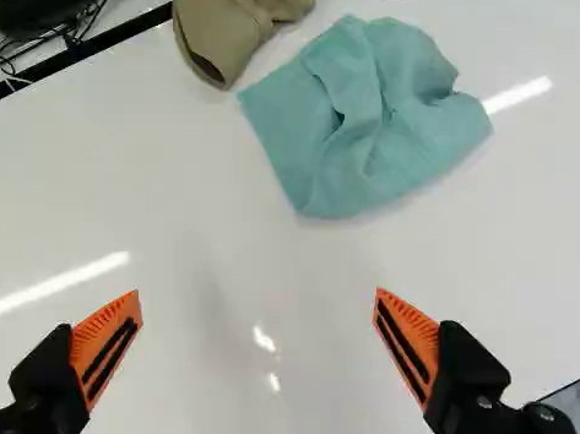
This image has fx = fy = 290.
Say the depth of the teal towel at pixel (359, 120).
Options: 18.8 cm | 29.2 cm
29.2 cm
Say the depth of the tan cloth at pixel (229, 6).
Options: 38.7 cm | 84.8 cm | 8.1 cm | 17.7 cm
38.7 cm
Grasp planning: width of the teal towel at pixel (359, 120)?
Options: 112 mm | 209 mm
209 mm
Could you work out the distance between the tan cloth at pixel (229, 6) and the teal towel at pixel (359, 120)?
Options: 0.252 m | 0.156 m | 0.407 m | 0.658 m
0.252 m
